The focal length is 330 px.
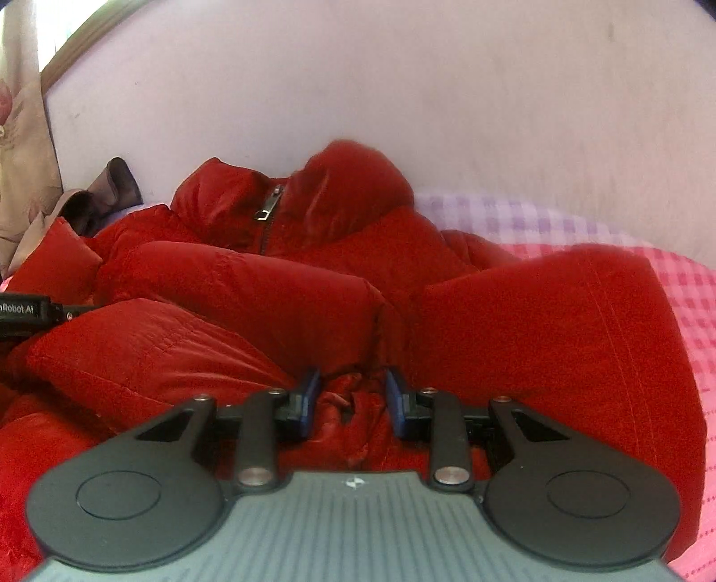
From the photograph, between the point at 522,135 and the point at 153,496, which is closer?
the point at 153,496

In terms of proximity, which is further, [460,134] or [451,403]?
[460,134]

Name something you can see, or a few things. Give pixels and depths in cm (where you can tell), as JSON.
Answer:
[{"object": "jacket", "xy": [249, 287]}, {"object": "brown cloth", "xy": [112, 187], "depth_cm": 37.4}, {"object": "metal zipper", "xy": [268, 206]}, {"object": "flowered curtain", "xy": [23, 157]}]

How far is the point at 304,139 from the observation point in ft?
0.956

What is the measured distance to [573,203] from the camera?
0.766ft

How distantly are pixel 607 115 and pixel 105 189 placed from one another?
591 mm

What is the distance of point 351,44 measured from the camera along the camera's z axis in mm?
218

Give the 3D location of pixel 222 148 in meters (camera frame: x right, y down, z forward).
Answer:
(-0.144, -0.165, 0.330)

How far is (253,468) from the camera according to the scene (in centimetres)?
5.8

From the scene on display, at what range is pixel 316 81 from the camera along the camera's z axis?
0.250 m

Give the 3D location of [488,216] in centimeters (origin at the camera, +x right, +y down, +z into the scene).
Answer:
(11.9, -6.7, 26.5)

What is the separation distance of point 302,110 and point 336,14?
9.9 cm

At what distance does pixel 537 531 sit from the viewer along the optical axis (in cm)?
3.6

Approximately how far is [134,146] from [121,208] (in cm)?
10.5

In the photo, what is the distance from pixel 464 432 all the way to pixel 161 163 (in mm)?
472

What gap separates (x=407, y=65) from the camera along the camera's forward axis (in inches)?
8.52

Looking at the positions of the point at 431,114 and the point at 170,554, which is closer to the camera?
the point at 170,554

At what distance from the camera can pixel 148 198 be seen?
1.423 feet
